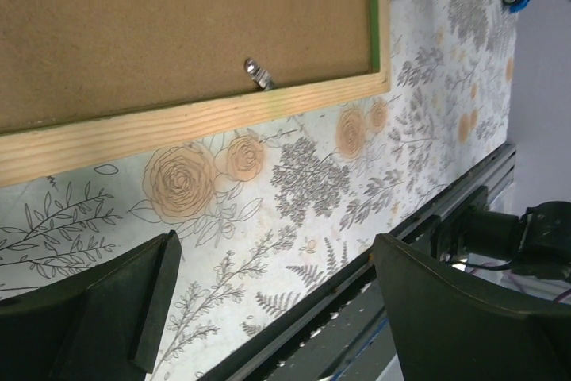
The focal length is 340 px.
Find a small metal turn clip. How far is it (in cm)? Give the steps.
Pixel: (258, 75)
Edge pixels: (245, 62), (274, 88)
Apparent size = √((274 − 245)² + (88 − 62)²) = 39 px
Actual size ≈ 2.0 cm
Depth = focal length × actual size / apparent size = 340 × 2.0 / 39 = 17.4 cm
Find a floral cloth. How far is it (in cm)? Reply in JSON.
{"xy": [277, 194], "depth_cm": 21.7}
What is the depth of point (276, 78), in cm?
18.7
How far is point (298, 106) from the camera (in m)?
0.191
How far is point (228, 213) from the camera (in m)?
0.191
